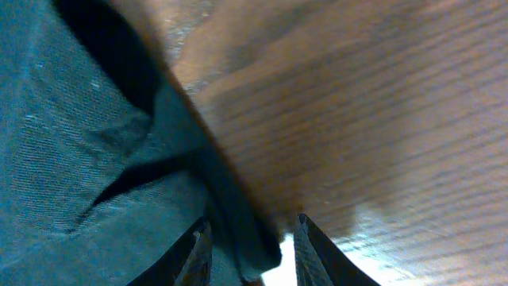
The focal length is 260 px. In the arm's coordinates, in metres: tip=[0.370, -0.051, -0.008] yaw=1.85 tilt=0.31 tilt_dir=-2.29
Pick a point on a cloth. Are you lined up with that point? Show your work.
Cloth: at (98, 123)
Where the gripper would land: (253, 230)
Error right in the picture ≈ -0.062 m
Error up in the picture ≈ 0.039 m
Picture right, in the arm's axes = (cos(yaw), sin(yaw)) = (cos(1.85), sin(1.85)) = (-0.276, 0.961)
Picture up, in the arm's axes = (-sin(yaw), cos(yaw)) = (-0.961, -0.276)
Move = error right × picture right + error up × picture up = -0.062 × (-0.276, 0.961) + 0.039 × (-0.961, -0.276) = (-0.020, -0.070) m
Goal = tip + move = (0.370, -0.051) + (-0.020, -0.070) = (0.350, -0.121) m
Distance to move = √((-0.020)² + (-0.070)²) = 0.073 m
Lined up (within 0.02 m)? 0.073 ≥ 0.02, so no
